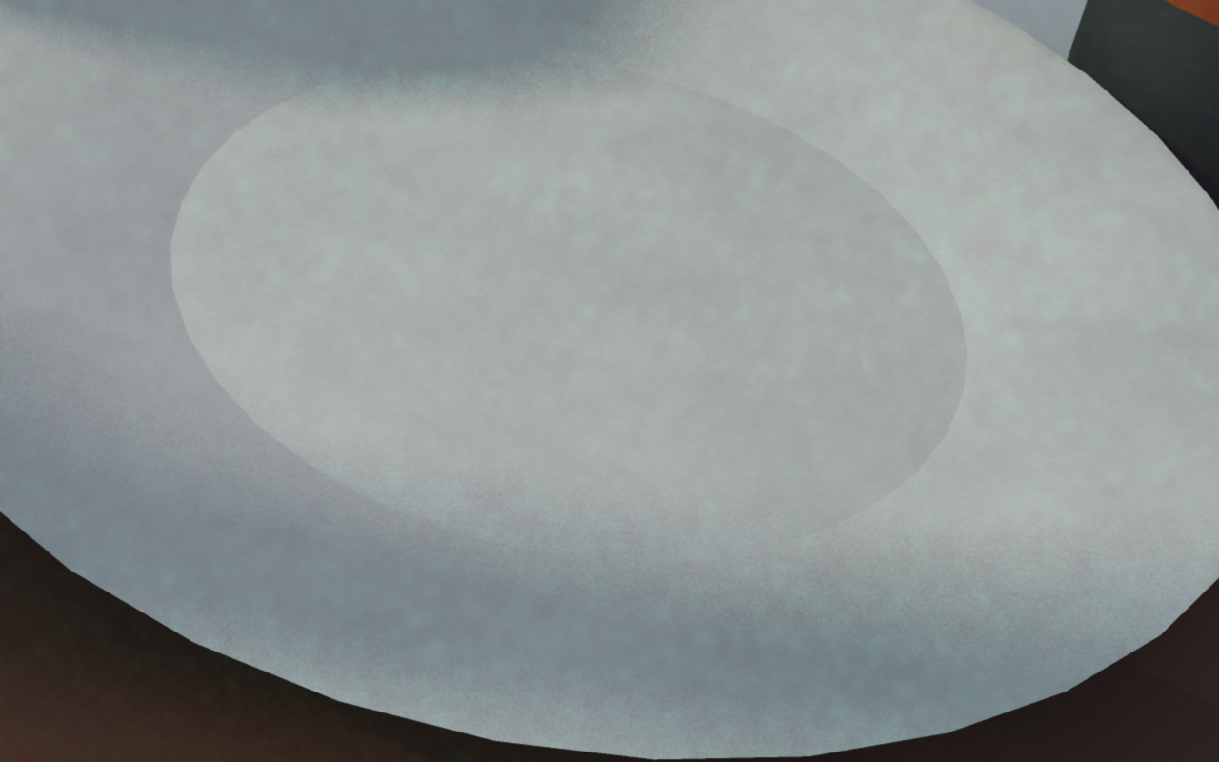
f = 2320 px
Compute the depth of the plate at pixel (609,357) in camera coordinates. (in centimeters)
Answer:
40.5 centimeters
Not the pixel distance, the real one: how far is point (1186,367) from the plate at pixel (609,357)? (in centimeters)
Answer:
10.3 centimeters
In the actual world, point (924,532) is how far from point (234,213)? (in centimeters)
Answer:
13.7 centimeters
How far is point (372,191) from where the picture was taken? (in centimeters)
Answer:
43.1 centimeters
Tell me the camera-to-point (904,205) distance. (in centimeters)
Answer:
45.5 centimeters
